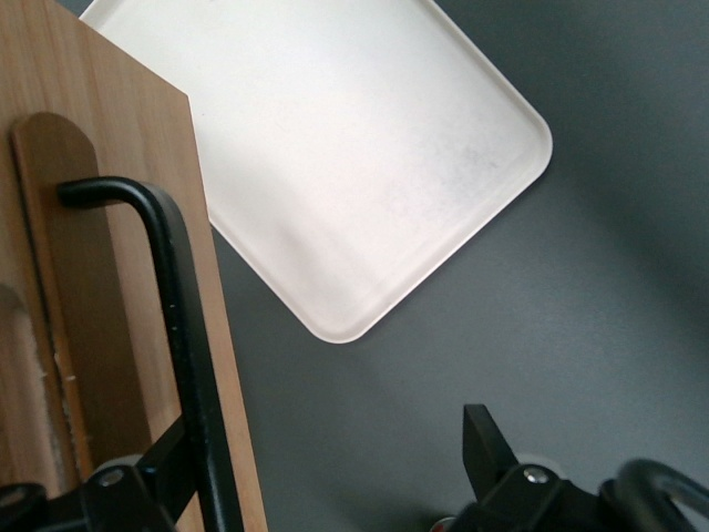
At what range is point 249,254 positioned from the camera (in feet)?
1.303

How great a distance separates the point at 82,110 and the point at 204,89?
263 millimetres

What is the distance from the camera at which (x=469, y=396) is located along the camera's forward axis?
391 mm

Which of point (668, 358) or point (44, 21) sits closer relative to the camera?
point (44, 21)

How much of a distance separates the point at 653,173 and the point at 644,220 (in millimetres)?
39

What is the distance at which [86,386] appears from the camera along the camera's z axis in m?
0.129

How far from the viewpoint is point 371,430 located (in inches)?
15.90

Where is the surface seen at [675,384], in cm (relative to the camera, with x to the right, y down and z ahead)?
(27.7, 10.3, 37.2)

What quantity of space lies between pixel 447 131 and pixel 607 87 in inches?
5.38

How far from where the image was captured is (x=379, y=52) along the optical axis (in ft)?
1.212

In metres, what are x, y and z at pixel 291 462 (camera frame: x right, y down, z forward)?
(-0.066, 0.192, 0.415)

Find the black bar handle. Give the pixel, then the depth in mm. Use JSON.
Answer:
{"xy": [183, 334], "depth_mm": 118}

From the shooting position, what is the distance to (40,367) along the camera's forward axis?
0.118 m

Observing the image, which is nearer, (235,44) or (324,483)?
(235,44)

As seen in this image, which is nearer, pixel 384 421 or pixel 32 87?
pixel 32 87

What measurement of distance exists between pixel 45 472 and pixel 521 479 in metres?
0.124

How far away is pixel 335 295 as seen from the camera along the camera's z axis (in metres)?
0.394

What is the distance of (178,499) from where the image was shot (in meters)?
0.115
